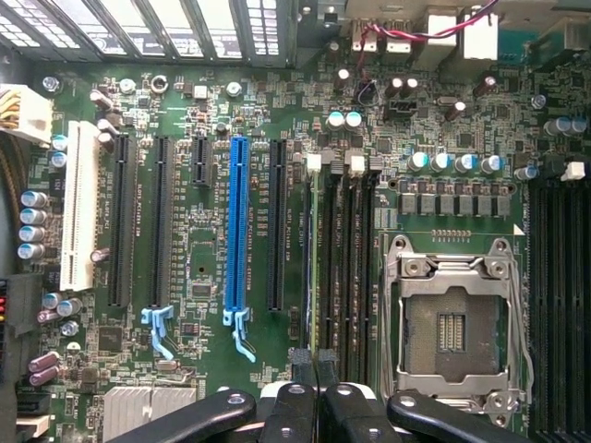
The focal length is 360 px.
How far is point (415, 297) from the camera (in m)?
0.20
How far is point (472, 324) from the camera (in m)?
0.20
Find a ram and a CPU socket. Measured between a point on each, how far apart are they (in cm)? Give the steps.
Ram: pixel (315, 269), depth ~ 19.3 cm
CPU socket: pixel (453, 322), depth ~ 19.7 cm
Difference across the image ~ 8.2 cm
Depth difference = 19.7 - 19.3 = 0.4 cm
Total distance = sqrt(difference across the image**2 + depth difference**2) = sqrt(8.2**2 + 0.4**2) = 8.2 cm
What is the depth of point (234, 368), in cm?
19.6
